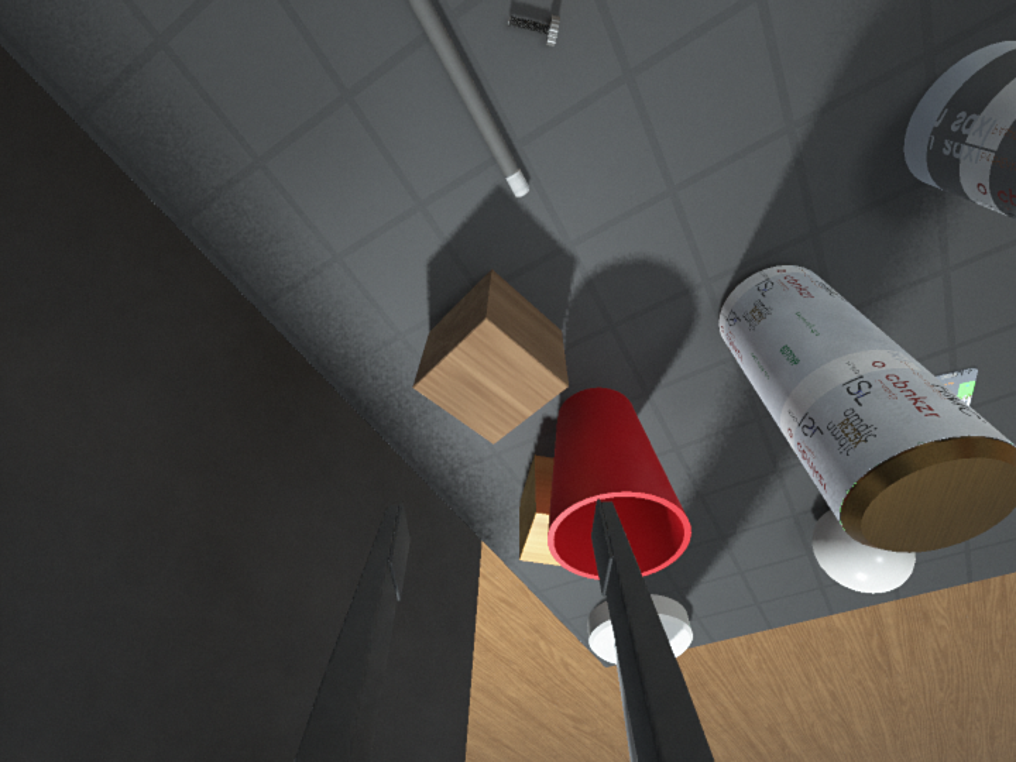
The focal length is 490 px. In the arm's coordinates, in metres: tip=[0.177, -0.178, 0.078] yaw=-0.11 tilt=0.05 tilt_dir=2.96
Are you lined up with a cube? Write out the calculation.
Cube: pixel (493, 360)
Where the gripper would land: (511, 268)
Offset right in the image ≈ -0.008 m
Offset up in the image ≈ -0.022 m
Image right, in the arm's axes = (cos(yaw), sin(yaw)) = (cos(-0.11), sin(-0.11)) = (0.994, -0.110)
Image up, in the arm's axes = (-sin(yaw), cos(yaw)) = (0.110, 0.994)
Move = offset right × image right + offset up × image up = -0.008 × (0.994, -0.110) + (-0.022) × (0.110, 0.994) = (-0.010, -0.021) m
Target = tip + move = (0.177, -0.178) + (-0.010, -0.021) = (0.167, -0.199) m
Distance to move = √((-0.010)² + (-0.021)²) = 0.023 m
Lined up (within 0.02 m)? 0.023 ≥ 0.02, so no
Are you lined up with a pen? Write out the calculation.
Pen: pixel (469, 93)
Where the gripper would land: (511, 268)
Offset right in the image ≈ -0.018 m
Offset up in the image ≈ 0.079 m
Image right, in the arm's axes = (cos(yaw), sin(yaw)) = (cos(-0.11), sin(-0.11)) = (0.994, -0.110)
Image up, in the arm's axes = (-sin(yaw), cos(yaw)) = (0.110, 0.994)
Move = offset right × image right + offset up × image up = -0.018 × (0.994, -0.110) + 0.079 × (0.110, 0.994) = (-0.009, 0.081) m
Target = tip + move = (0.177, -0.178) + (-0.009, 0.081) = (0.168, -0.097) m
Distance to move = √((-0.009)² + 0.081²) = 0.081 m
Lined up (within 0.02 m)? 0.081 ≥ 0.02, so no
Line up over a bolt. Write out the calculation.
Bolt: pixel (538, 27)
Where the gripper would land: (511, 268)
Offset right in the image ≈ 0.010 m
Offset up in the image ≈ 0.100 m
Image right, in the arm's axes = (cos(yaw), sin(yaw)) = (cos(-0.11), sin(-0.11)) = (0.994, -0.110)
Image up, in the arm's axes = (-sin(yaw), cos(yaw)) = (0.110, 0.994)
Move = offset right × image right + offset up × image up = 0.010 × (0.994, -0.110) + 0.100 × (0.110, 0.994) = (0.021, 0.098) m
Target = tip + move = (0.177, -0.178) + (0.021, 0.098) = (0.198, -0.080) m
Distance to move = √(0.021² + 0.098²) = 0.100 m
Already lined up (within 0.02 m)? 0.100 ≥ 0.02, so no
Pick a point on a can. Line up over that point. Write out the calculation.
Can: pixel (867, 416)
Where the gripper would land: (511, 268)
Offset right in the image ≈ 0.118 m
Offset up in the image ≈ -0.002 m
Image right, in the arm's axes = (cos(yaw), sin(yaw)) = (cos(-0.11), sin(-0.11)) = (0.994, -0.110)
Image up, in the arm's axes = (-sin(yaw), cos(yaw)) = (0.110, 0.994)
Move = offset right × image right + offset up × image up = 0.118 × (0.994, -0.110) + (-0.002) × (0.110, 0.994) = (0.117, -0.015) m
Target = tip + move = (0.177, -0.178) + (0.117, -0.015) = (0.294, -0.193) m
Distance to move = √(0.117² + (-0.015)²) = 0.118 m
Already lined up (within 0.02 m)? 0.118 ≥ 0.02, so no
